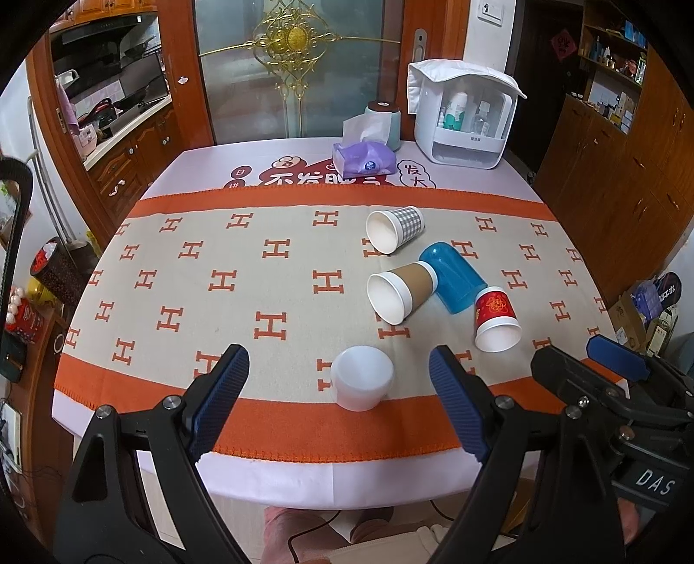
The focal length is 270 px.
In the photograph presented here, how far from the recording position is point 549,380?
0.272 ft

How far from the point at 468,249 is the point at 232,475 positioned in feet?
1.741

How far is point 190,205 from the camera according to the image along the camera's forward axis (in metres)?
0.531

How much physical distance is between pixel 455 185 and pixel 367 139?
255mm

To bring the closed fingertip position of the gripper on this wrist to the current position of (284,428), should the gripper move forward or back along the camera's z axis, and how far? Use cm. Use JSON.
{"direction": "forward", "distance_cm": 14.2}

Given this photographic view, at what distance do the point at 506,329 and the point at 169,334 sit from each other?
0.490m

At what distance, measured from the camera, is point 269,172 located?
62.1cm

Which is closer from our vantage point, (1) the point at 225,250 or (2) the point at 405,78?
(1) the point at 225,250

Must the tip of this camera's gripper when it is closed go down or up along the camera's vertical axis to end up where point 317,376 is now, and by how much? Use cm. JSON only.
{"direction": "down", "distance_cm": 9.5}

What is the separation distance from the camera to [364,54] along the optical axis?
606 mm

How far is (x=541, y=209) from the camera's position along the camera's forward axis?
59.5 cm

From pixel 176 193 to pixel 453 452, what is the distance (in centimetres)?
77.0

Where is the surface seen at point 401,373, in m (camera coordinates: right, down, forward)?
(0.079, 0.130, 0.323)

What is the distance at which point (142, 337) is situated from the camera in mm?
325

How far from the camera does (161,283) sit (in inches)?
15.42

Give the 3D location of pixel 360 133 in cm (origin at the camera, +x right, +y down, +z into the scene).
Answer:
(4.7, -32.8, 56.5)

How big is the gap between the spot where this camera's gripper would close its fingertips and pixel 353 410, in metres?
0.202

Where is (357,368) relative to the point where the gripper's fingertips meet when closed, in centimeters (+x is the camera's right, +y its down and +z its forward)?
(1.6, 5.4, 10.8)

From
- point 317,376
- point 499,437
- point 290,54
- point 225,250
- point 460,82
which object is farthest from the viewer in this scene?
point 290,54

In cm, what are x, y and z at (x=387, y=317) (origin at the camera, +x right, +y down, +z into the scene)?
(6.4, 6.2, 36.4)

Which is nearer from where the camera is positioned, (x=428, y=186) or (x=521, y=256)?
(x=521, y=256)

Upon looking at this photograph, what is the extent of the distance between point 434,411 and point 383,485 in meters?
0.113

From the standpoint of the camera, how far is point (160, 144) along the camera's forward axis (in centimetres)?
145.6

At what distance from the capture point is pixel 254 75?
62.6cm

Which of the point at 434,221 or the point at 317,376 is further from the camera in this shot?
the point at 434,221

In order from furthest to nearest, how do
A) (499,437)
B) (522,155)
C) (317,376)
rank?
(522,155), (317,376), (499,437)

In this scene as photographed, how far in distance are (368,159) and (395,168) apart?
7.7cm
